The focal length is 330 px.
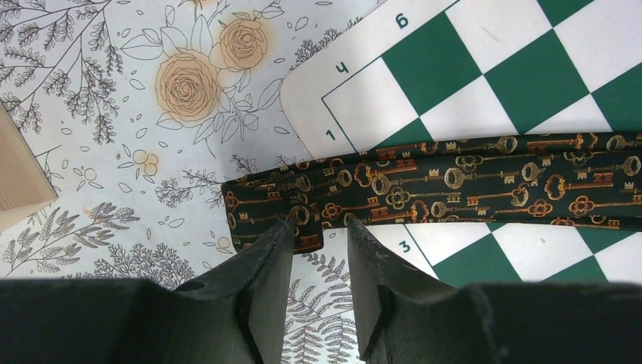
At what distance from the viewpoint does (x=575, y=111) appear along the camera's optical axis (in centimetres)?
16.1

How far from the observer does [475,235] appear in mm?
177

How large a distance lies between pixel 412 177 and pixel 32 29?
23.4 cm

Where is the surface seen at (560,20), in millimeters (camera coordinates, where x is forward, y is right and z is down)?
(155, 115, -79)

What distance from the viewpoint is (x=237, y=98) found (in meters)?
0.18

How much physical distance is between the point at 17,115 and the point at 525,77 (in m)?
0.29

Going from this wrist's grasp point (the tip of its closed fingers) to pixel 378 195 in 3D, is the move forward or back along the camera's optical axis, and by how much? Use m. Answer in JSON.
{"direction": "forward", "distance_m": 0.020}

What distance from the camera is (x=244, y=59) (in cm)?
17.8

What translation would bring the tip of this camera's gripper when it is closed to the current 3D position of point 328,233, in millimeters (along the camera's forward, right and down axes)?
(39, 6, 9)

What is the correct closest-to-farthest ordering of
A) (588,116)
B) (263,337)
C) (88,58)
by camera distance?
(263,337) → (588,116) → (88,58)

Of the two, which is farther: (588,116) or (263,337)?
(588,116)

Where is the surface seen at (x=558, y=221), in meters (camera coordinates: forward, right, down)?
(0.165, 0.121, 0.018)

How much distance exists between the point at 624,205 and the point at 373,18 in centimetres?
15.3

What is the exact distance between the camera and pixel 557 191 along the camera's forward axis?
15.7 cm

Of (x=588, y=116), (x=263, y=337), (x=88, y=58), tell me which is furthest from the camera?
(x=88, y=58)

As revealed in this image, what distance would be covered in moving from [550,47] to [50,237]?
313 millimetres

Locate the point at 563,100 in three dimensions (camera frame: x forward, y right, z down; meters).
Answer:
(0.160, 0.120, -0.042)

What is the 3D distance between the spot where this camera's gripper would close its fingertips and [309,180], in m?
0.03

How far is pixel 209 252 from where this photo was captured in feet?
0.65

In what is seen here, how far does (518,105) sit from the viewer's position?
0.16 metres

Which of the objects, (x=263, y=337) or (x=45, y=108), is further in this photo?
(x=45, y=108)

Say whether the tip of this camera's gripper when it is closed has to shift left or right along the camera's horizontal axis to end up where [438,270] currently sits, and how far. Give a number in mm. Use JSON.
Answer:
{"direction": "right", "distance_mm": 68}

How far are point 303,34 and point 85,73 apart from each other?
0.13m

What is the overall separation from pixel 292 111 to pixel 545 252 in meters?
0.16

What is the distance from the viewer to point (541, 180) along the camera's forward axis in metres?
0.16

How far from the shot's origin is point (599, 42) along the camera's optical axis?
154 mm

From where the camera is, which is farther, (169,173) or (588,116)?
(169,173)
